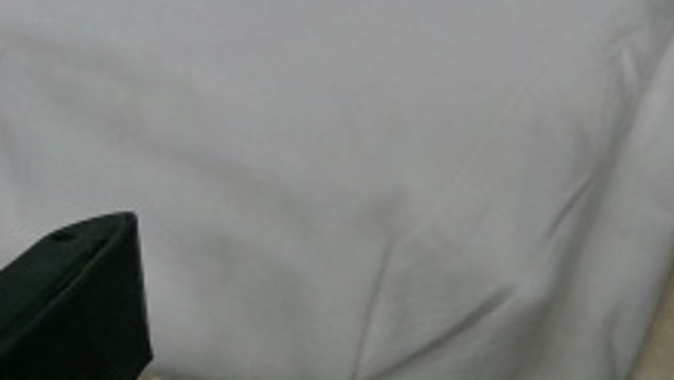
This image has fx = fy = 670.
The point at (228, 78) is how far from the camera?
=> 17.3 centimeters
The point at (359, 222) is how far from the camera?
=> 14.4 centimeters
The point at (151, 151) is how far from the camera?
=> 16.3 centimeters
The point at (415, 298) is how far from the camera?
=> 13.0 centimeters
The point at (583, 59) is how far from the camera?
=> 16.3 centimeters
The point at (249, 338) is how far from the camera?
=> 13.1 centimeters
